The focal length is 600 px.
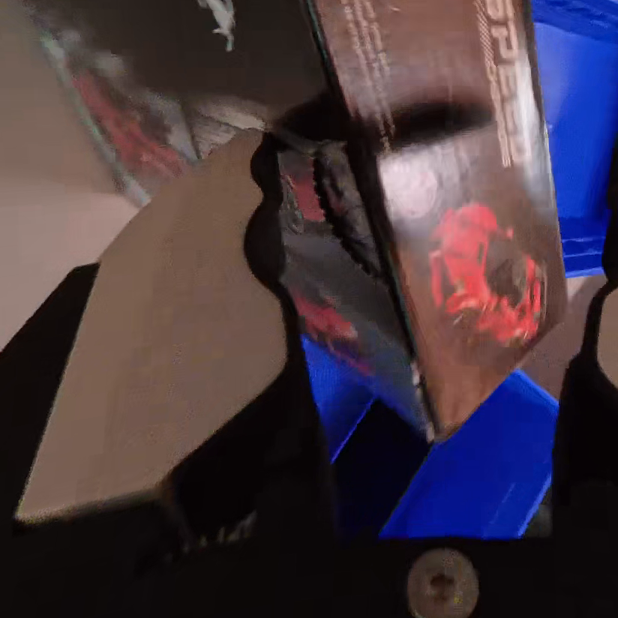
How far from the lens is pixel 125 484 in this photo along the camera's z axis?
0.237ft

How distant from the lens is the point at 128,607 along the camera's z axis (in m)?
0.060

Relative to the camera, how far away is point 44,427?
0.079 metres

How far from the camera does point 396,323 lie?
14.2 centimetres

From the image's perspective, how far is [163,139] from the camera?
0.722 ft

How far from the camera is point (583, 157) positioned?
0.555 m
